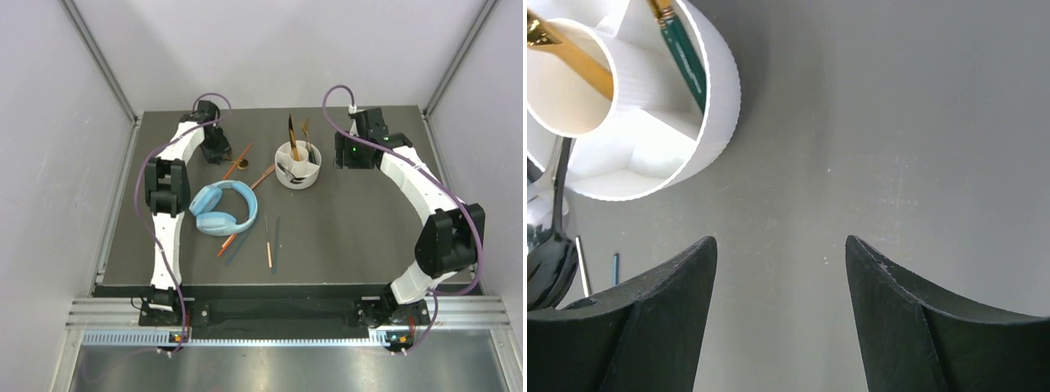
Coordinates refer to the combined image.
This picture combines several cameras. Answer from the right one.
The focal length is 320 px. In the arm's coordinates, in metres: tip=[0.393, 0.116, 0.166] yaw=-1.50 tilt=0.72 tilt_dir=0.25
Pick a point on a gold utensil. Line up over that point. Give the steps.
Gold utensil: at (573, 55)
Going straight down, the gripper lands at: (806, 193)
Error right in the picture ≈ -0.129 m
Error up in the picture ≈ 0.095 m
Picture right, in the arm's axes = (cos(yaw), sin(yaw)) = (cos(-1.50), sin(-1.50)) = (0.071, -0.997)
Picture up, in the arm's axes = (-sin(yaw), cos(yaw)) = (0.997, 0.071)
Move = error right * picture right + error up * picture up = -0.129 * (0.071, -0.997) + 0.095 * (0.997, 0.071) = (0.086, 0.135) m
Goal = tip + move = (0.393, 0.116) + (0.086, 0.135) = (0.479, 0.251) m
Distance to move = sqrt(0.086^2 + 0.135^2) = 0.160 m
Already lined up (within 0.02 m)? 0.160 >= 0.02, so no
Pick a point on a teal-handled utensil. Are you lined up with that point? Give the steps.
Teal-handled utensil: at (682, 57)
Going straight down, the gripper lands at: (806, 193)
Error right in the picture ≈ -0.074 m
Error up in the picture ≈ 0.099 m
Picture right, in the arm's axes = (cos(yaw), sin(yaw)) = (cos(-1.50), sin(-1.50)) = (0.071, -0.997)
Picture up, in the arm's axes = (-sin(yaw), cos(yaw)) = (0.997, 0.071)
Move = error right * picture right + error up * picture up = -0.074 * (0.071, -0.997) + 0.099 * (0.997, 0.071) = (0.093, 0.081) m
Goal = tip + move = (0.393, 0.116) + (0.093, 0.081) = (0.486, 0.197) m
Distance to move = sqrt(0.093^2 + 0.081^2) = 0.123 m
Lined up (within 0.02 m)? 0.123 >= 0.02, so no
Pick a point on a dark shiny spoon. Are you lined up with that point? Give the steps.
Dark shiny spoon: at (546, 245)
Going straight down, the gripper lands at: (806, 193)
Error right in the picture ≈ -0.143 m
Error up in the picture ≈ -0.016 m
Picture right, in the arm's axes = (cos(yaw), sin(yaw)) = (cos(-1.50), sin(-1.50)) = (0.071, -0.997)
Picture up, in the arm's axes = (-sin(yaw), cos(yaw)) = (0.997, 0.071)
Move = error right * picture right + error up * picture up = -0.143 * (0.071, -0.997) + (-0.016) * (0.997, 0.071) = (-0.026, 0.141) m
Goal = tip + move = (0.393, 0.116) + (-0.026, 0.141) = (0.367, 0.257) m
Distance to move = sqrt((-0.026)^2 + 0.141^2) = 0.143 m
Lined up (within 0.02 m)? 0.143 >= 0.02, so no
